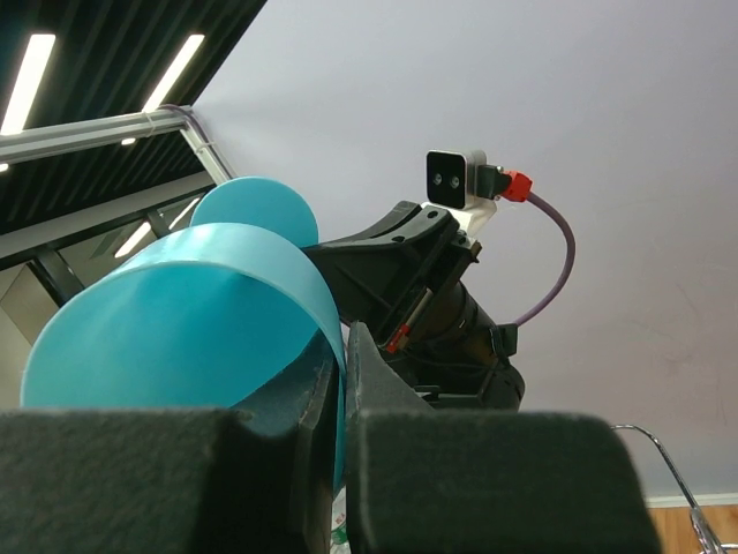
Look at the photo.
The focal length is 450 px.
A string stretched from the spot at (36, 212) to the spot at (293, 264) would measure 173.3 inches.
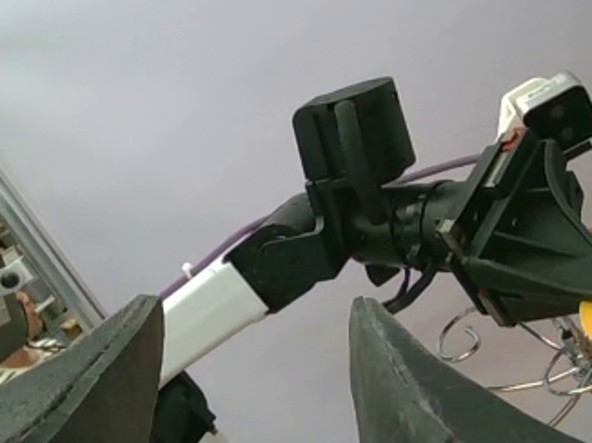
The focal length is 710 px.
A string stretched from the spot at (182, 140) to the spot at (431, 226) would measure 20.7 inches.
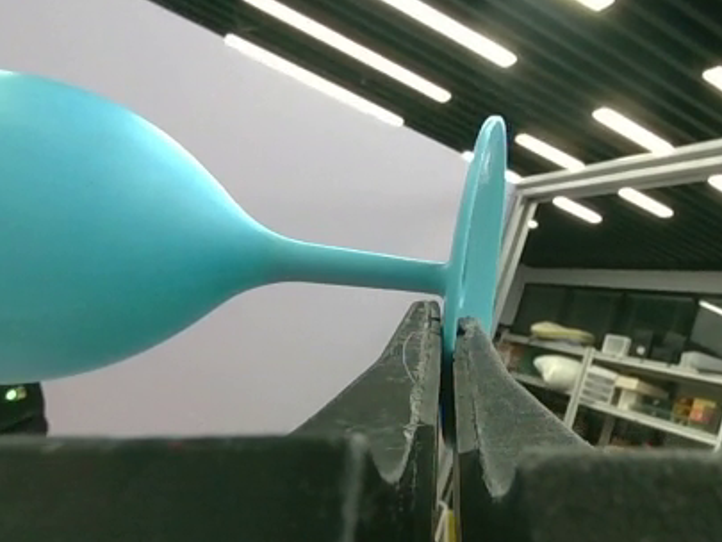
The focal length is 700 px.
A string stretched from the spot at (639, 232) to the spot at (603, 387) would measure 41.1 inches.
